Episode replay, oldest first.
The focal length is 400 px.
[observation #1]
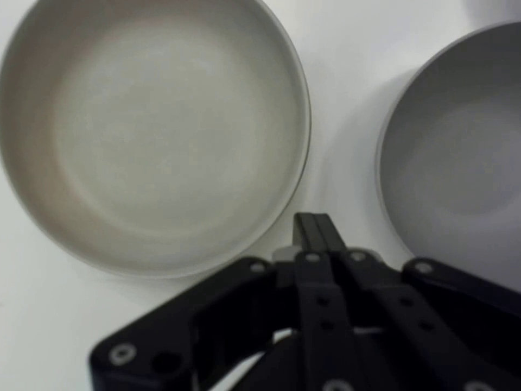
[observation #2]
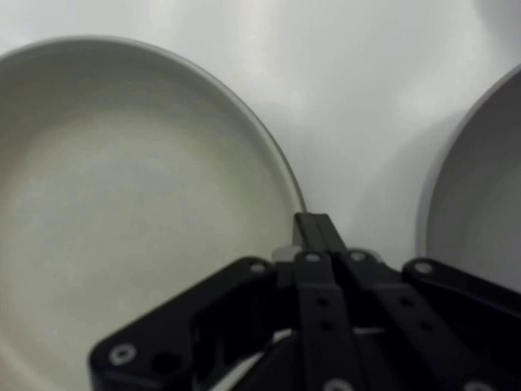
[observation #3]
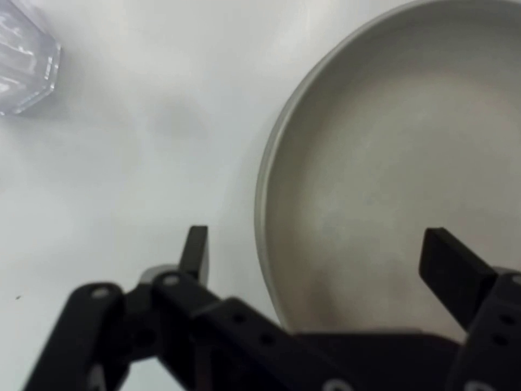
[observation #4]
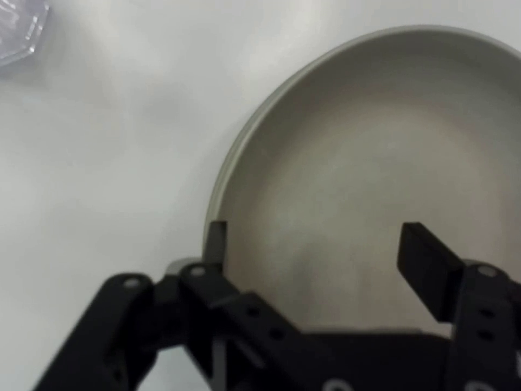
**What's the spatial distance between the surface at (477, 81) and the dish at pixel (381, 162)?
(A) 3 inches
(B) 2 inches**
A

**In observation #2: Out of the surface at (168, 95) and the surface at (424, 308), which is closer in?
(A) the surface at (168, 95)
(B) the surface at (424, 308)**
B

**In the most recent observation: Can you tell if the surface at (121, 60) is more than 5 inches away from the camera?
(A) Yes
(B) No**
A

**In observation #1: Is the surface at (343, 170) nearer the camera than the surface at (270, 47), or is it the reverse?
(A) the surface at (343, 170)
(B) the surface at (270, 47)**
B

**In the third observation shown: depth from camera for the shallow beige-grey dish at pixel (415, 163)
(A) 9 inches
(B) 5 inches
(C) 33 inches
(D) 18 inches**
A

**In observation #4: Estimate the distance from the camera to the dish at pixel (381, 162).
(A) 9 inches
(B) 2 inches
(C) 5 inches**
A

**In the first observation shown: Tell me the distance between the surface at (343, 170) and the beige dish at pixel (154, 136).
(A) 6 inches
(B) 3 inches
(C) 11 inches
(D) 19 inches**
A

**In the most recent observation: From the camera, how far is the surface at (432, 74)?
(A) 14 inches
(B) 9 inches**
B

